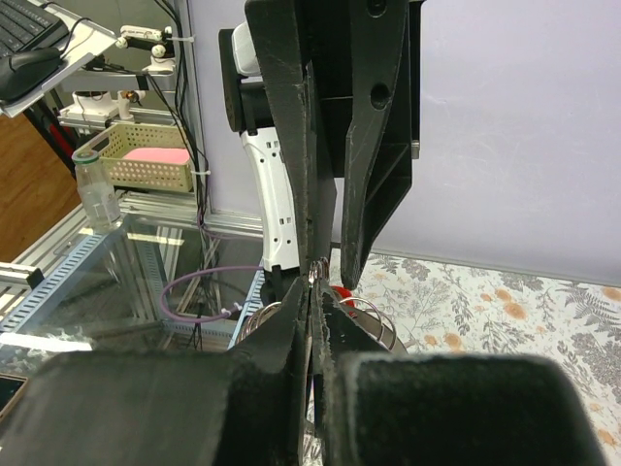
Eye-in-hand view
Now find how far point (228,303) is from point (522,349).
(A) 25.8 cm
(B) 51.4 cm
(C) 102.2 cm
B

What distance separates point (226,363) from the camera?
(A) 7.6 cm
(B) 3.4 cm
(C) 5.1 cm
B

depth of point (522,349)
(A) 63.9 cm
(B) 30.6 cm
(C) 133.3 cm
A

How far is point (582,249) from me, looking through this camera?
(A) 81.7 cm
(B) 39.7 cm
A

Is point (446,125) or is point (285,252) the farther one from the camera?
(A) point (285,252)
(B) point (446,125)
B

Could you check which is nearer to the camera, point (228,303) or point (150,139)?
(A) point (150,139)
(B) point (228,303)
B

